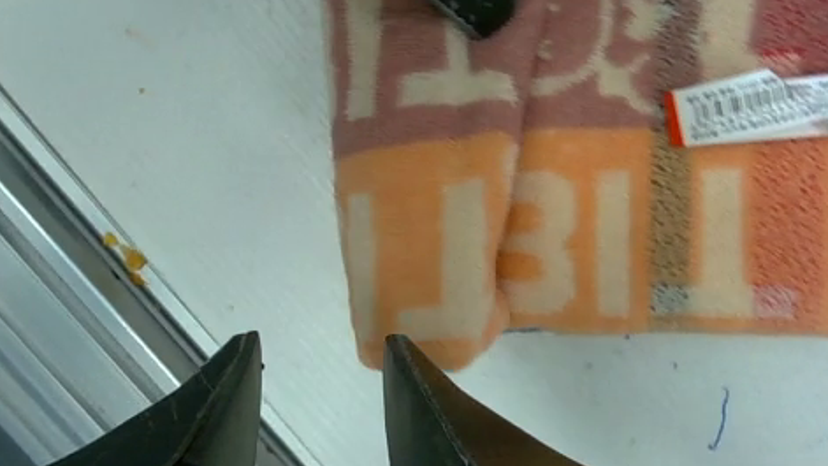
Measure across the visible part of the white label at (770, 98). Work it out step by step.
Physical size ≈ 1.8 cm
Opposite edges: (769, 70), (773, 140)
Size in pixels = √((773 − 769)² + (140 − 70)²) = 70 px
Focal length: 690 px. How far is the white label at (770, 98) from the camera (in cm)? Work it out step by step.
Distance from the camera = focal length × physical size ÷ size in pixels = 690 × 1.8 ÷ 70 = 17.7 cm
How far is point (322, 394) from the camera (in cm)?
27.0
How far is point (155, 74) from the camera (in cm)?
24.3
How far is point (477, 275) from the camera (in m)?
0.179
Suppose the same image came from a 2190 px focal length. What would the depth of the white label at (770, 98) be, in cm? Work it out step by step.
Distance from the camera = focal length × physical size ÷ size in pixels = 2190 × 1.8 ÷ 70 = 56.3 cm
